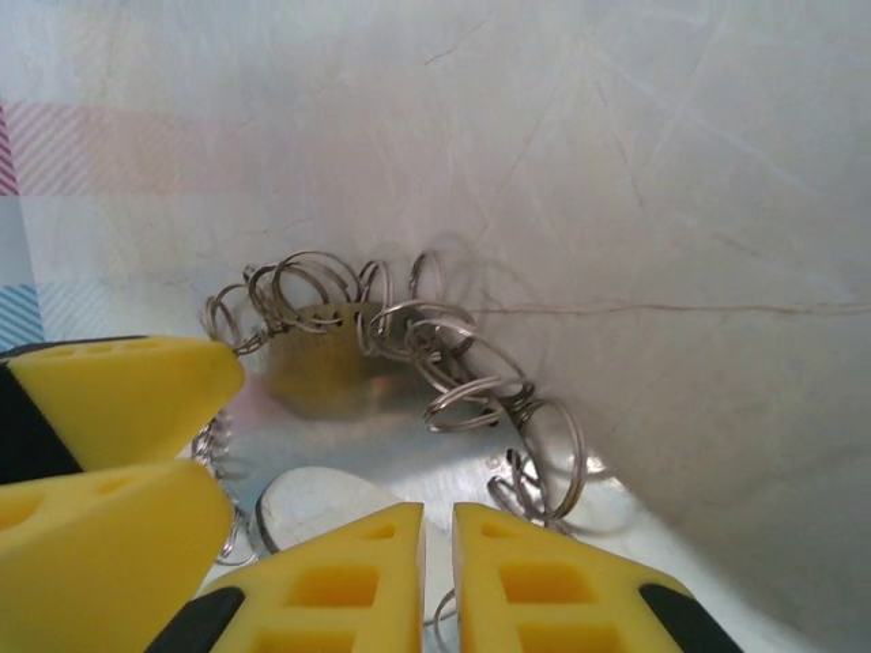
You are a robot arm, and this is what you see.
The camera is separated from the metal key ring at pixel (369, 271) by 5.4 inches.
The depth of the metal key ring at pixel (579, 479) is 4.1 inches.
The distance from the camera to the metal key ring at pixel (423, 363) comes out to 5.0 inches.
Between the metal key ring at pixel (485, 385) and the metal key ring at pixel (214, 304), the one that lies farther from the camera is the metal key ring at pixel (214, 304).
